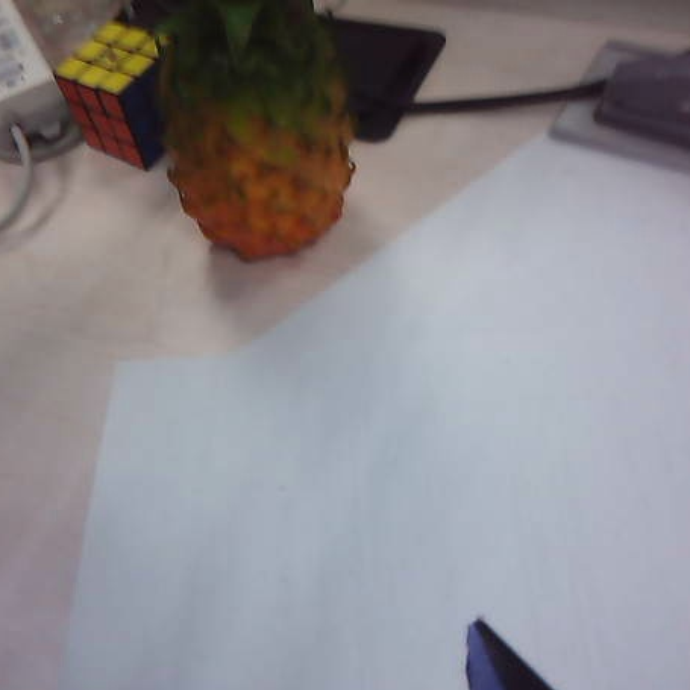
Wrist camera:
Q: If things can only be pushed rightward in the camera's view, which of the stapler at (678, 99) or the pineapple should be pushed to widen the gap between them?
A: the stapler
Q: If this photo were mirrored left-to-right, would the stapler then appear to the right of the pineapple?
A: no
